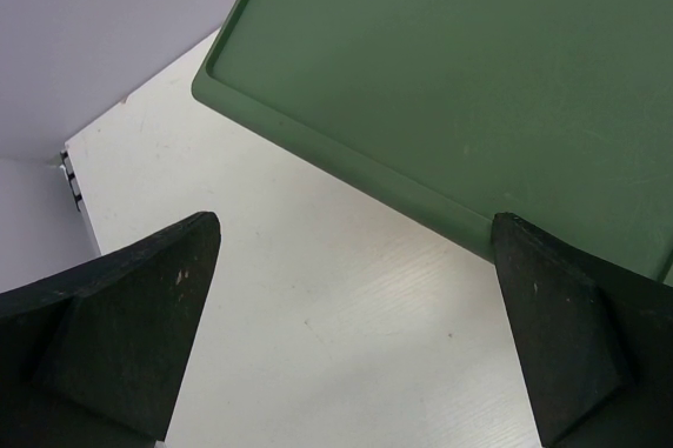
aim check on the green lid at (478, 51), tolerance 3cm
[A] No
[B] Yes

A

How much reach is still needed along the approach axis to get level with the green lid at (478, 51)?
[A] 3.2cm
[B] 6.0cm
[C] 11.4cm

B

